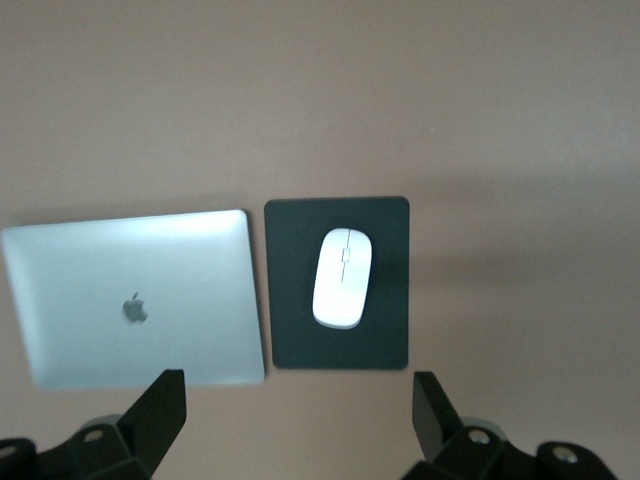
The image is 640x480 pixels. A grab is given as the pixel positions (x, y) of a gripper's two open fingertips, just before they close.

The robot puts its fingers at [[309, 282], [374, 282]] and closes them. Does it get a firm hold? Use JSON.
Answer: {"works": true}

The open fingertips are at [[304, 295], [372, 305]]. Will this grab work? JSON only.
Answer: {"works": true}

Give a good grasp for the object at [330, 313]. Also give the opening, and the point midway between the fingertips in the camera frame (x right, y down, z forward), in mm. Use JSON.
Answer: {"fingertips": [[307, 273], [376, 283]], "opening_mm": 79, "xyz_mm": [22, 39, 445]}

